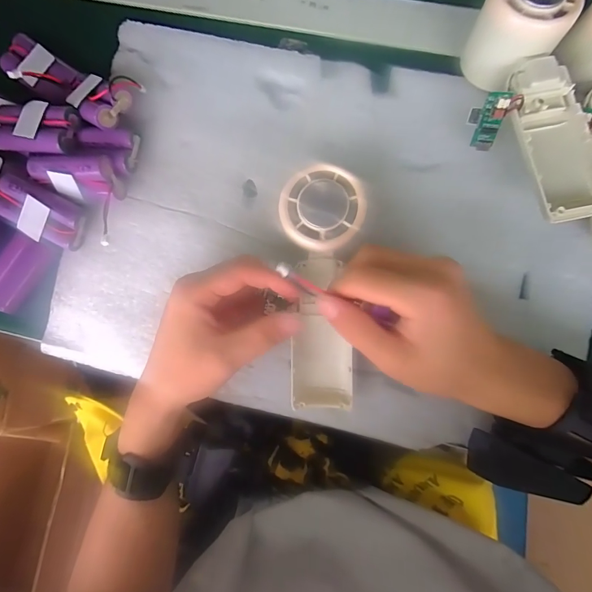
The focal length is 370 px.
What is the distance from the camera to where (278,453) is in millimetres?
373

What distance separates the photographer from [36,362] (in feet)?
1.838

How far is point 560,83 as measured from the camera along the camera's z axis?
253 mm

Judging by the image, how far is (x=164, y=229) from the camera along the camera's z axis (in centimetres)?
28.9

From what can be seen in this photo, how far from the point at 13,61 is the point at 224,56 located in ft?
0.576

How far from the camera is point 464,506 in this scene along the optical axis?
0.342 metres

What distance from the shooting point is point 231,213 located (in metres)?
0.292

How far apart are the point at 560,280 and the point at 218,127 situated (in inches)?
11.16

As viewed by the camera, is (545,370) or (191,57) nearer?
(545,370)

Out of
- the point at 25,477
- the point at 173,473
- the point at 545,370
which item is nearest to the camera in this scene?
the point at 545,370

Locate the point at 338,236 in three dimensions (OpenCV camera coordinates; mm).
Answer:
(26, -38, 237)

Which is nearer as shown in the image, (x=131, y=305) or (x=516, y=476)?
(x=516, y=476)

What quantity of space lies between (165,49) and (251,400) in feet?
0.955

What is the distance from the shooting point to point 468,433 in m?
0.266

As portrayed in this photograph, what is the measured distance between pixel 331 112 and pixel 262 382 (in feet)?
0.716

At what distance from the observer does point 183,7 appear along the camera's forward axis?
12.41 inches

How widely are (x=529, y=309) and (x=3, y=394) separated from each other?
0.652 meters

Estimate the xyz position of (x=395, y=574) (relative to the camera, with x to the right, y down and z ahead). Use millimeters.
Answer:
(69, 196, 261)

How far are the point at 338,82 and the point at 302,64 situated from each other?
1.30 inches

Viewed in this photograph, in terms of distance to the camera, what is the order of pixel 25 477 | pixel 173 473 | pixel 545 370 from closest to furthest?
pixel 545 370 < pixel 173 473 < pixel 25 477

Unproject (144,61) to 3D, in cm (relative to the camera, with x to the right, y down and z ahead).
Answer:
(-12.7, -19.4, 29.7)

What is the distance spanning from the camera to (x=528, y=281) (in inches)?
11.04

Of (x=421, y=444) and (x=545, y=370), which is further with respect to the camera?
(x=421, y=444)
